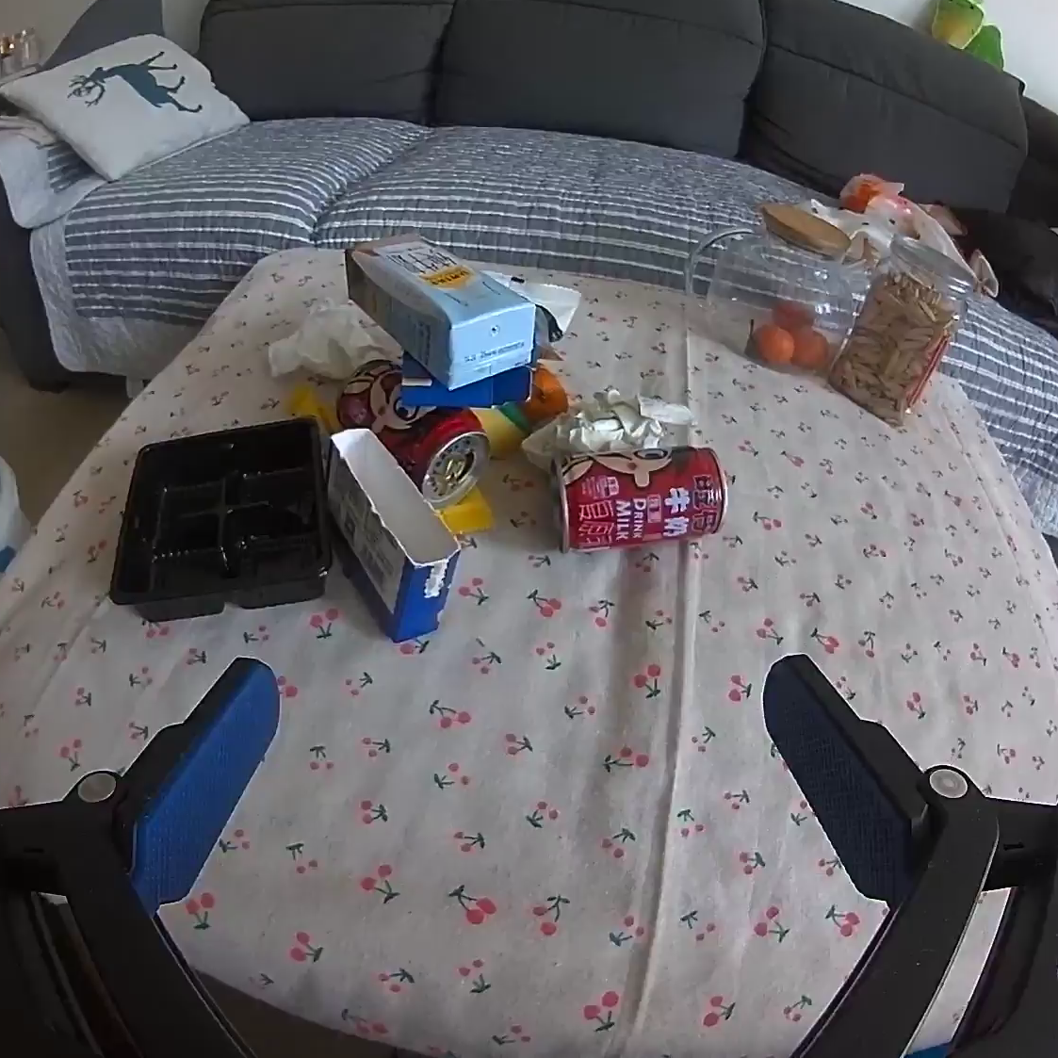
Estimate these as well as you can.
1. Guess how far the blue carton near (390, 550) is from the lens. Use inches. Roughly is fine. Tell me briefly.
The blue carton near (390, 550) sits 9 inches from the camera.
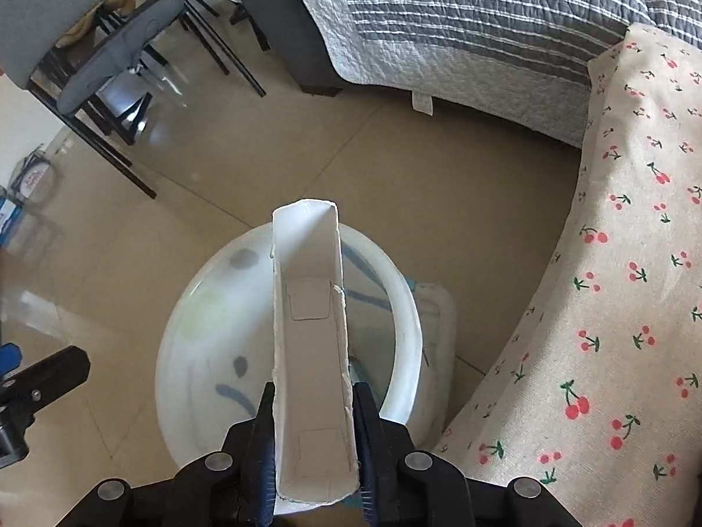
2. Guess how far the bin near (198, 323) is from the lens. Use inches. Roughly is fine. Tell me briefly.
The bin near (198, 323) sits 11 inches from the camera.
